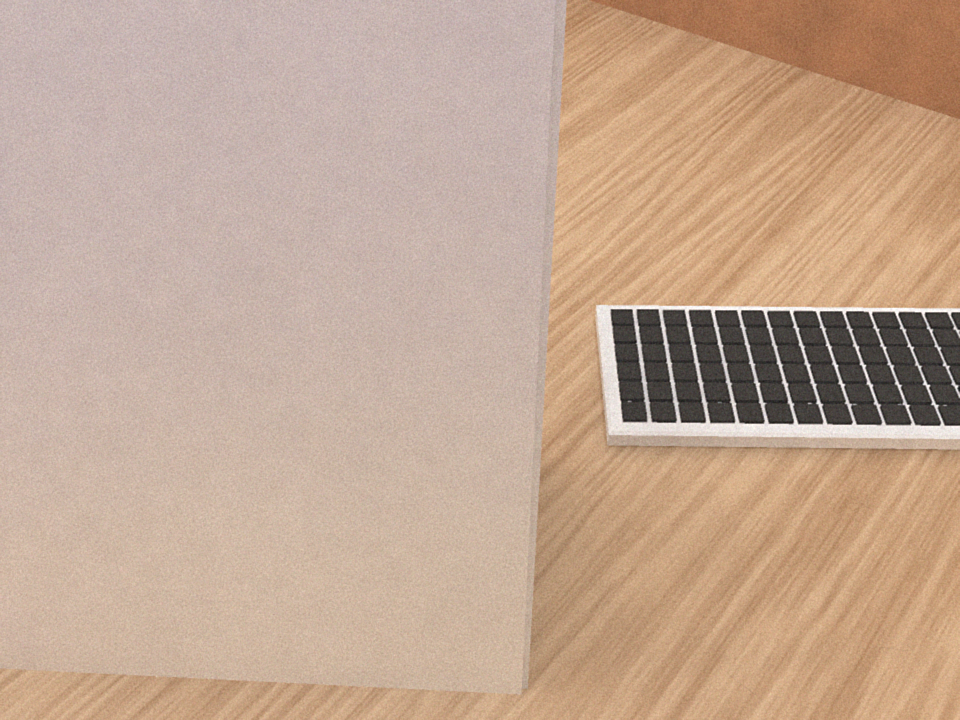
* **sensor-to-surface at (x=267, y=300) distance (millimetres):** 377
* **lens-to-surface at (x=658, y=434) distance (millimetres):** 676
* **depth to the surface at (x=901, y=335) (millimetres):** 739
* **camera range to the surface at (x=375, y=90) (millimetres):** 317
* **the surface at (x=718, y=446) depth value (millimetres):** 682
